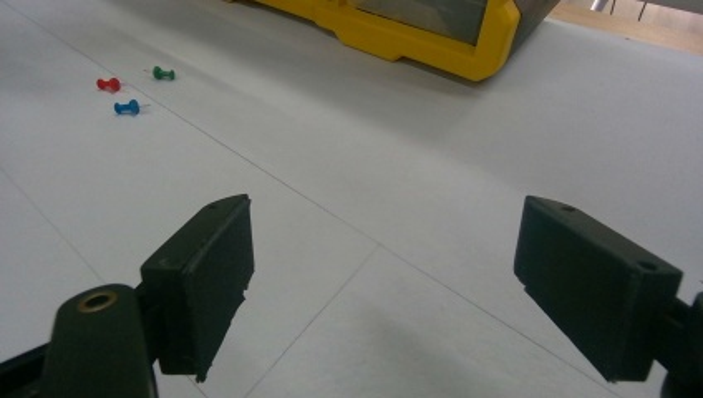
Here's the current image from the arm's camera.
**is the red pin at 106,83 further away than 50 cm from cam
True or false?**
False

**is the spot at pixel 277,266 further away than 20 cm from cam
True or false?**
False

**is the spot at pixel 196,249 further away than 4 cm from cam
True or false?**
True

**is the spot at pixel 528,146 further away than 9 cm from cam
True or false?**
True

**is the spot at pixel 42,78 further away than 20 cm from cam
True or false?**
True

**is the spot at pixel 324,219 further away than 8.2 cm from cam
True or false?**
True

**By how much does the camera's distance to the spot at pixel 322,47 exceed its distance to the spot at pixel 155,307 (centimetres)?**
~22.7 cm

